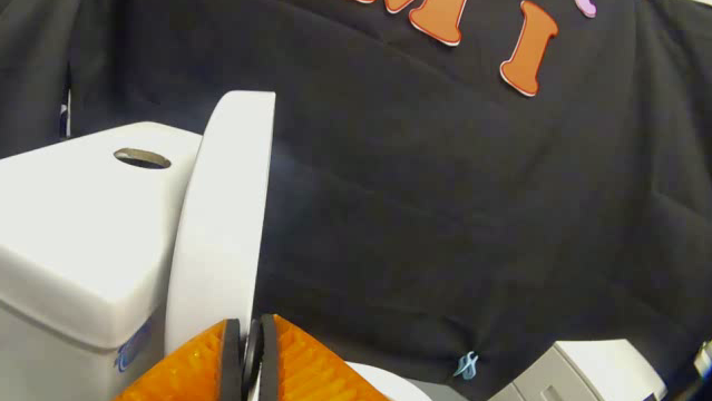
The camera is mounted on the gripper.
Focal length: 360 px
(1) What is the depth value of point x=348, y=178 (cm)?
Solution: 109.9 cm
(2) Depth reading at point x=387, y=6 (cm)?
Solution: 88.4 cm
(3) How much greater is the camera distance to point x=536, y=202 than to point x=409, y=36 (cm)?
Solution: 29.3 cm
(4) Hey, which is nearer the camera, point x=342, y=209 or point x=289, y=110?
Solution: Point x=289, y=110
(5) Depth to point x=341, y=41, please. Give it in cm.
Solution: 91.6 cm
